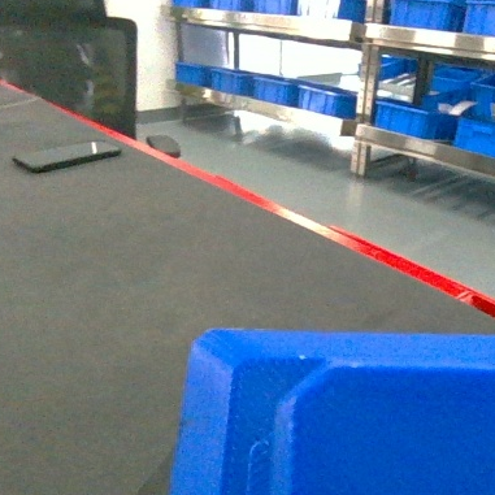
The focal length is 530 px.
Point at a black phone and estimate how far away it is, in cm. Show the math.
Pixel: (68, 155)
Edge pixels: (18, 166), (117, 146)
Span in the image = sqrt((117 - 18)^2 + (166 - 146)^2) = 101 px
Physical span: about 17.2 cm
Distance from the camera = focal length * physical span / span in the image = 530 * 17.2 / 101 = 90.3 cm
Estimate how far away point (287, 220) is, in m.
0.728
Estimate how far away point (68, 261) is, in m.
0.591
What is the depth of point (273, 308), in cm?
52.8
